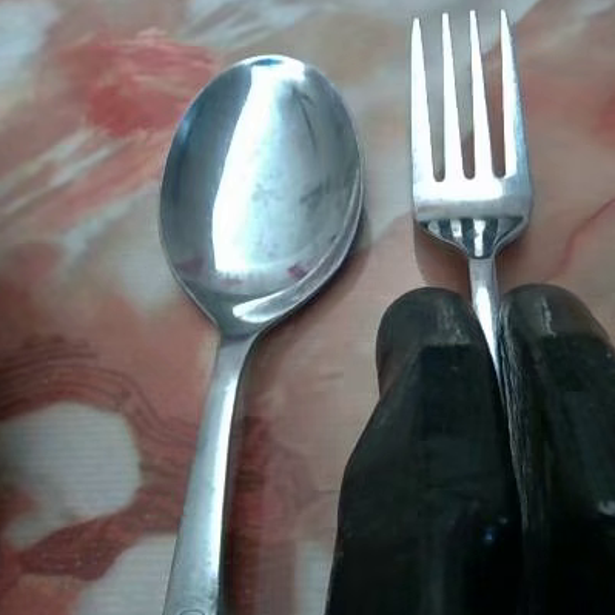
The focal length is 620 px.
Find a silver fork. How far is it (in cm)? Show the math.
Pixel: (477, 213)
Endpoints: (414, 192), (531, 188)
Apparent size = √((531 − 414)² + (192 − 188)²) = 117 px
Actual size ≈ 2.6 cm
Distance = focal length × actual size / apparent size = 620 × 2.6 / 117 = 13.8 cm
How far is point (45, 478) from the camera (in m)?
0.108
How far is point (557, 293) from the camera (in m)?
0.102
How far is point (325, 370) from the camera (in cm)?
11.4
